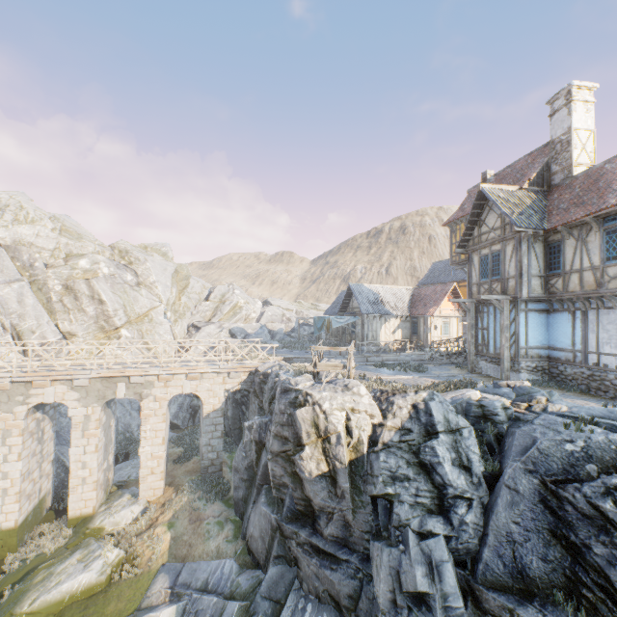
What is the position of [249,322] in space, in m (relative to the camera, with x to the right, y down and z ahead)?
(-7.47, 1.76, 38.84)

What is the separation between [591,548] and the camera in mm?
6551

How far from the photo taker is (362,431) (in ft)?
32.1

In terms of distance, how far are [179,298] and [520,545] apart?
122 feet

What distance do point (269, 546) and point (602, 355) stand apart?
582 inches

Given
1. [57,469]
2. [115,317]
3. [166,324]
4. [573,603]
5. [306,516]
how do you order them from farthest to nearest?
[166,324]
[115,317]
[57,469]
[306,516]
[573,603]

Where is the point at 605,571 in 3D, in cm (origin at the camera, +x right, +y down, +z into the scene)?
(605, 535, 628)

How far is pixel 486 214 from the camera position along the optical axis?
1662 cm

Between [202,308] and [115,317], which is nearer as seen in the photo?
[115,317]

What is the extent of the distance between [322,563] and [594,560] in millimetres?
6796

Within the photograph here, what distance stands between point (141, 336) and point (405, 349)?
2607cm

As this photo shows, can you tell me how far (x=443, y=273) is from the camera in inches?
1353

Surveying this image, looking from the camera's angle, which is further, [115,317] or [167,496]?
[115,317]

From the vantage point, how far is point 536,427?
27.2 feet

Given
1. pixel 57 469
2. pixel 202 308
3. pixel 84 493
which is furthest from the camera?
pixel 202 308

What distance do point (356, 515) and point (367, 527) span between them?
17.3 inches

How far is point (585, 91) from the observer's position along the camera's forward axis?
1541 centimetres

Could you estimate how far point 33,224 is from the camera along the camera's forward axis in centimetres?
2795

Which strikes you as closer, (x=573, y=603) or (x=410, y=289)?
(x=573, y=603)

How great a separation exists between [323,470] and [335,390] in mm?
2569

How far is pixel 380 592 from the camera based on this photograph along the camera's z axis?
779cm

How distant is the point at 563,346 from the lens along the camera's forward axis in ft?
45.7

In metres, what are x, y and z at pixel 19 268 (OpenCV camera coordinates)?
(-24.17, -3.35, 25.83)
